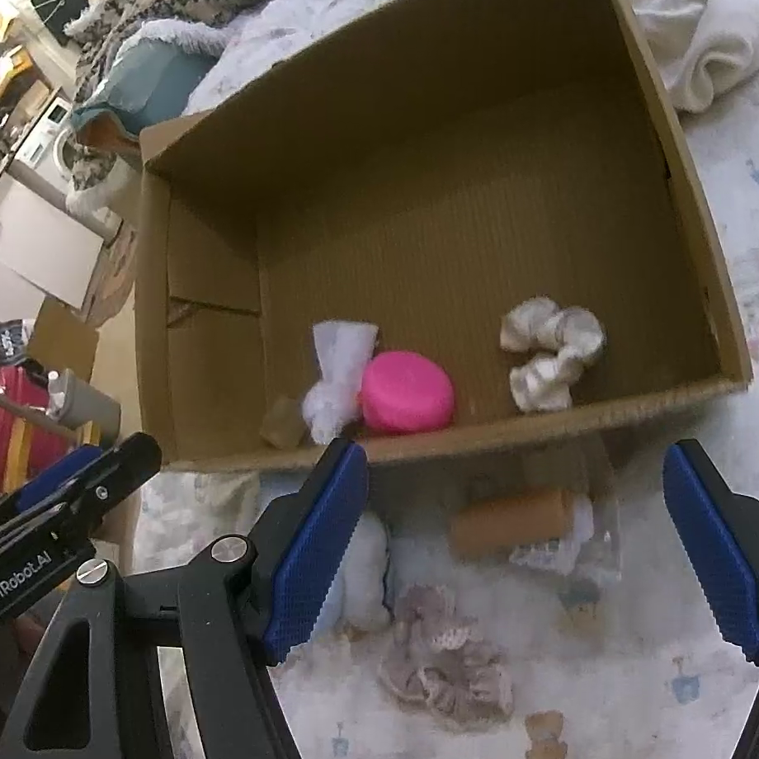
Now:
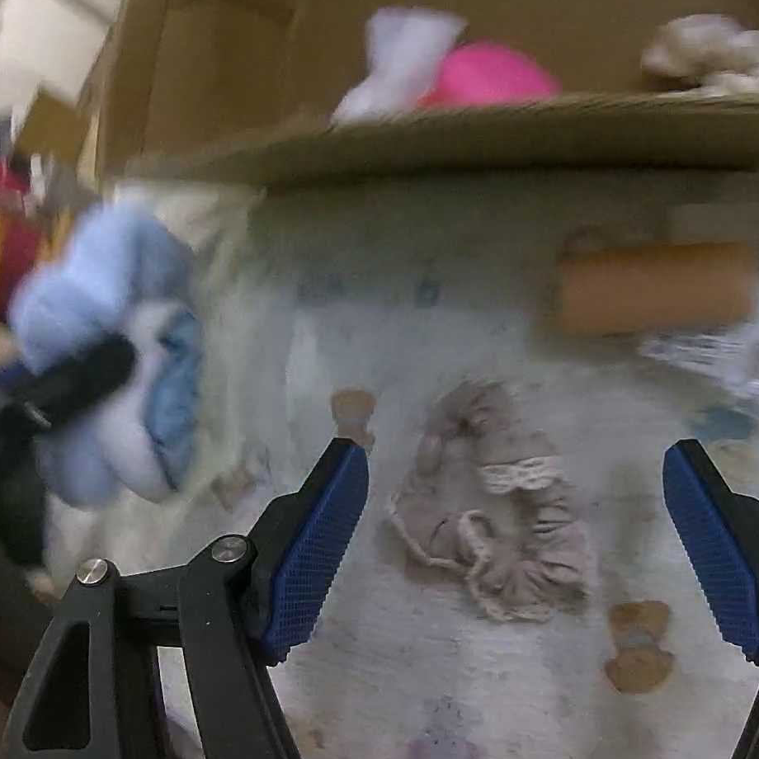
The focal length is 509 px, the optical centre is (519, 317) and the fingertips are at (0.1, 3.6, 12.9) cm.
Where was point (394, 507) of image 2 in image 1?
[382, 667]
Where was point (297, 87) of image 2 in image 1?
[274, 379]
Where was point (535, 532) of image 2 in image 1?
[464, 673]
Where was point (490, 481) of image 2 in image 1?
[432, 645]
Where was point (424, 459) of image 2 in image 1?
[398, 636]
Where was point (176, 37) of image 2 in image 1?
[180, 355]
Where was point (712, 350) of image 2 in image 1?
[553, 551]
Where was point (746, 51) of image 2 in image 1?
[556, 332]
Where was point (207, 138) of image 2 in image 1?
[222, 451]
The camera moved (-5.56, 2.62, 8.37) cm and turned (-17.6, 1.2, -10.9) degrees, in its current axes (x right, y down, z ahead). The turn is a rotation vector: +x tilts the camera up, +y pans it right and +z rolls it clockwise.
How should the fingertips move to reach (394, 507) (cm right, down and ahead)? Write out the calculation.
Same point in image 1: (382, 667)
Lens distortion: too large to triangulate
Estimated depth ≈ 14.9 cm
Right of the camera ≈ -3.9 cm
Down from the camera ≈ 6.0 cm
Offset = (right, down, depth) − fingertips = (-3.9, 6.0, 14.9) − (0.1, 3.6, 12.9) = (-4.0, 2.4, 2.0) cm
Between the fingers? no
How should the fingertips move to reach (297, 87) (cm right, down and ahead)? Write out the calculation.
Same point in image 1: (274, 379)
Lens distortion: too large to triangulate
Estimated depth ≈ 21.7 cm
Right of the camera ≈ -11.0 cm
Down from the camera ≈ -11.5 cm
Offset = (right, down, depth) − fingertips = (-11.0, -11.5, 21.7) − (0.1, 3.6, 12.9) = (-11.1, -15.1, 8.8) cm
Between the fingers? no
